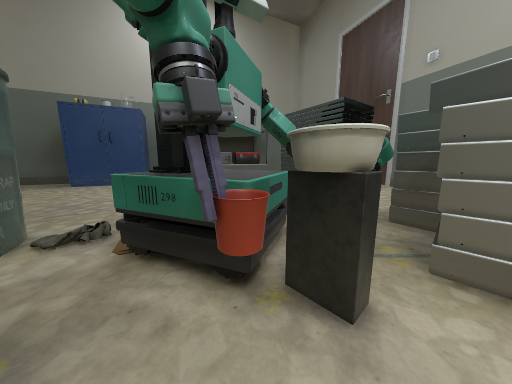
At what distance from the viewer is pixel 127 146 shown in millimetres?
2234

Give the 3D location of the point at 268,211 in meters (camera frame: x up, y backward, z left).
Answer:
(-0.052, -0.498, -0.033)

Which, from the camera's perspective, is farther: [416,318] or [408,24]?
[408,24]

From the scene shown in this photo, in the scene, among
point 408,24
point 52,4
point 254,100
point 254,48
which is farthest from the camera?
point 254,48

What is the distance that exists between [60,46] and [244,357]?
3593 millimetres

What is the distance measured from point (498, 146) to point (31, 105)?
3716 millimetres

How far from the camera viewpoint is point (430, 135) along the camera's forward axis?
73.1 centimetres

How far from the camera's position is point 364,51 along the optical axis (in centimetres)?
233.8

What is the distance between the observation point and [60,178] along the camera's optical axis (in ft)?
7.812

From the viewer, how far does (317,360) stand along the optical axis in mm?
266

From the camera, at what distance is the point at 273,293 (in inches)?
15.79

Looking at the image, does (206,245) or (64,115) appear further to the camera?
(64,115)

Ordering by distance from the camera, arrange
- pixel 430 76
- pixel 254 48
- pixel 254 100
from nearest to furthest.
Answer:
1. pixel 254 100
2. pixel 430 76
3. pixel 254 48

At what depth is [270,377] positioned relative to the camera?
245mm

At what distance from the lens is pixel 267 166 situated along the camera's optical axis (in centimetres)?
288.7

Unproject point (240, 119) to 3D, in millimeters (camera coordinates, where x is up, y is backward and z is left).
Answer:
(198, -514, 42)

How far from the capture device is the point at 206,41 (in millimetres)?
210

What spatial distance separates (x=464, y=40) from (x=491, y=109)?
6.682 feet

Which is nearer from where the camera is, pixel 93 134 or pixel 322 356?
pixel 322 356

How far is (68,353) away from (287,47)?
427.3 centimetres

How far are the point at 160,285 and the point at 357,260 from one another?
0.413m

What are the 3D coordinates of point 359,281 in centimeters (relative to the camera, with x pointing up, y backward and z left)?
(-15.1, -31.6, -17.4)

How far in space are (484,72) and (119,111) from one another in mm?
2783
